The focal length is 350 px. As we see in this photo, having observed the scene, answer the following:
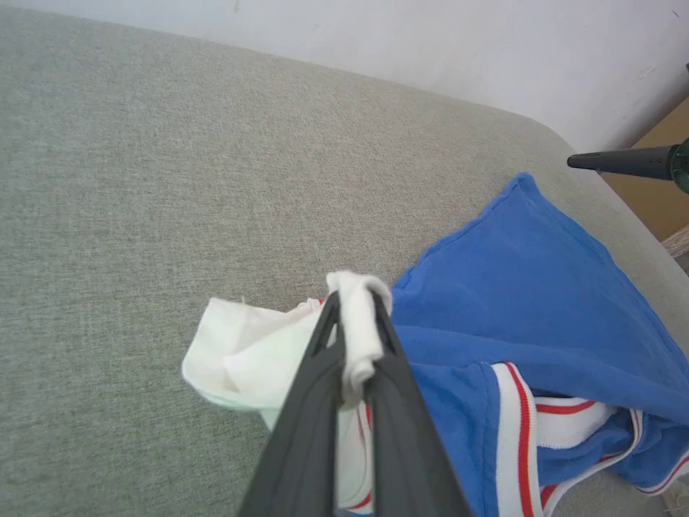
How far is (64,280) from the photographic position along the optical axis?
0.157 meters

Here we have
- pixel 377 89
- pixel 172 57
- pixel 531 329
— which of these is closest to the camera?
pixel 531 329

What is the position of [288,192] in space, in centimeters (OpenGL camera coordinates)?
(-3.6, 4.2, -23.1)

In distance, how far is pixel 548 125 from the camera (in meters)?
0.806

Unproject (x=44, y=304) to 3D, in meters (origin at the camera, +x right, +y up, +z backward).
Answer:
(-0.123, -0.019, -0.150)

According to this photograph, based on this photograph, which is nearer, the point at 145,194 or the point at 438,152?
the point at 145,194

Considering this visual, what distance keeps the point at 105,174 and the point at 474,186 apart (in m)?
0.279

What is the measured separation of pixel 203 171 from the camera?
21.7 cm

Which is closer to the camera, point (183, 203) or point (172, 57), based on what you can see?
point (183, 203)

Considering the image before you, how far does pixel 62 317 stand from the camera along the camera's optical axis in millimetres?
149

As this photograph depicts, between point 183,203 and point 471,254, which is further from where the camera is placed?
point 471,254

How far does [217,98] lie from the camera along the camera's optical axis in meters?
0.269

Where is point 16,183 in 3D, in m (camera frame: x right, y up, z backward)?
(-0.159, 0.036, -0.174)

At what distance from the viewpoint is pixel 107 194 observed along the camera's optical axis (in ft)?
0.611

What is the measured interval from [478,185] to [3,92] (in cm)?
34.7

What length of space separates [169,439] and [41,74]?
0.241 m

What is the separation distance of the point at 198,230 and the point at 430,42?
0.534 m

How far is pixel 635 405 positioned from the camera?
0.202 metres

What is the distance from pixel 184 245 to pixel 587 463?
0.825 ft

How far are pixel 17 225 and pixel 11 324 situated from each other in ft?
0.160

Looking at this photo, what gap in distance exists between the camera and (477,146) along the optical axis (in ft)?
1.259

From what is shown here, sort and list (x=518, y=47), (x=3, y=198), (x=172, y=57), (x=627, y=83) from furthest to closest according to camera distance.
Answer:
(x=627, y=83)
(x=518, y=47)
(x=172, y=57)
(x=3, y=198)

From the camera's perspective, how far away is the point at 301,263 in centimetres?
20.3
